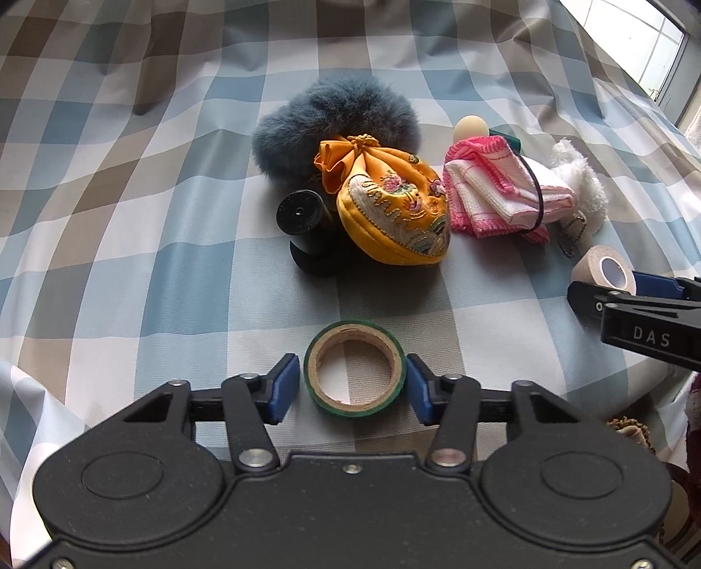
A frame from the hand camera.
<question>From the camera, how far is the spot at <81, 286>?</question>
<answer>181 millimeters.</answer>
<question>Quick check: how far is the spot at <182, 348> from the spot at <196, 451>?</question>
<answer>125 millimeters.</answer>
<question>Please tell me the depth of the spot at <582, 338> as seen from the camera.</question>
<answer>171 millimeters.</answer>
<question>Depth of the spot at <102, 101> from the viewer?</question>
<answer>278 millimeters.</answer>
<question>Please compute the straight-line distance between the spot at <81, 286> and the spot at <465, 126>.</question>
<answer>324 millimeters.</answer>
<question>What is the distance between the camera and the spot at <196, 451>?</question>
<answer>56 millimeters.</answer>
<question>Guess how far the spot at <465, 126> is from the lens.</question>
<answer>232 millimeters.</answer>
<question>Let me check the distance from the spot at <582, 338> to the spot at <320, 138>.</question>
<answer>203 millimeters.</answer>
